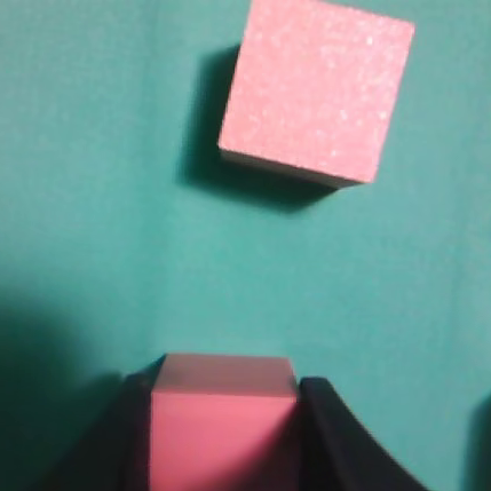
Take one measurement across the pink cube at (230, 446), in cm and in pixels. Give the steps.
Physical size ≈ 2.8 cm
Edge pixels: (151, 444), (297, 448)
Size in the image = √((297 − 151)² + (448 − 444)²) = 146 px
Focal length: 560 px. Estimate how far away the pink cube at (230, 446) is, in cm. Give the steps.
Distance = focal length × physical size ÷ size in the image = 560 × 2.8 ÷ 146 = 10.7 cm
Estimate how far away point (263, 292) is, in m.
0.137
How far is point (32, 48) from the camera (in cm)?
12.9
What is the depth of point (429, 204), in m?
0.134
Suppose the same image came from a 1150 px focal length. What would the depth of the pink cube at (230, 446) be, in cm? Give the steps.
Distance = focal length × physical size ÷ size in the image = 1150 × 2.8 ÷ 146 = 22.1 cm
